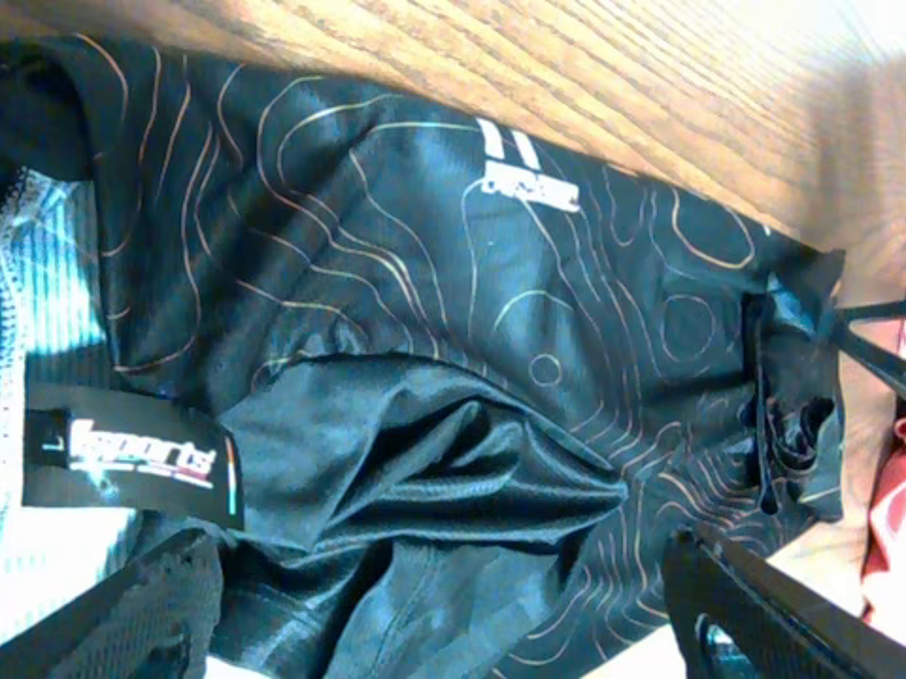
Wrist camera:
Operator: width of the black care label? (in inches) Round it. Don't use digits.
Robot: one inch
